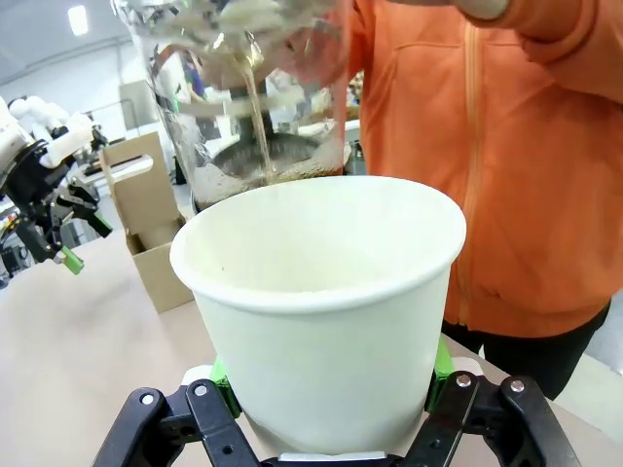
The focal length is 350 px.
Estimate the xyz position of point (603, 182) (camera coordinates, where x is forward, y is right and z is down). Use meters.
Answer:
(0.215, 0.237, -0.047)

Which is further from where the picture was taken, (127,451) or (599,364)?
(599,364)

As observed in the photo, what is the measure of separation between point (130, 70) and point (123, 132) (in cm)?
106.7

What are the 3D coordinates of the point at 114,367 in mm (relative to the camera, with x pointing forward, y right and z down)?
(353, -231, 148)

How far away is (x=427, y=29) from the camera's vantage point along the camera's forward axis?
0.266 m

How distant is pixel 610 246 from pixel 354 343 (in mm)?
305

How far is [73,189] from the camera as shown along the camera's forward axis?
436 mm

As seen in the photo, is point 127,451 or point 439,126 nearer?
point 127,451

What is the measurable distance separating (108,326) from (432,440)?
47.9 centimetres

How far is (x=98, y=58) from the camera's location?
4.491 metres

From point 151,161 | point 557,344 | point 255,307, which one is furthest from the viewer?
point 151,161

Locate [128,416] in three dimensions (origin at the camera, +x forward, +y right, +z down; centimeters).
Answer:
(8.3, -5.2, 5.0)

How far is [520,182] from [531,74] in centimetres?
8.9

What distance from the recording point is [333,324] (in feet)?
0.232

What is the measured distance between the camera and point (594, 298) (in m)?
0.261

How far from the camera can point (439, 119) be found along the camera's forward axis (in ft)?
0.951

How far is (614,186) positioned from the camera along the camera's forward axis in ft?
0.694

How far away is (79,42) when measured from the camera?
12.666ft

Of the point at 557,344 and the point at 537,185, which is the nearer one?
the point at 537,185

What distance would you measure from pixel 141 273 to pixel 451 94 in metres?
0.404

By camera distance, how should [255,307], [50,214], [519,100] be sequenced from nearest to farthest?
[255,307], [519,100], [50,214]

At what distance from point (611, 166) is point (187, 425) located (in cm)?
32.3

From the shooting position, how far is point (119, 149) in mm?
430
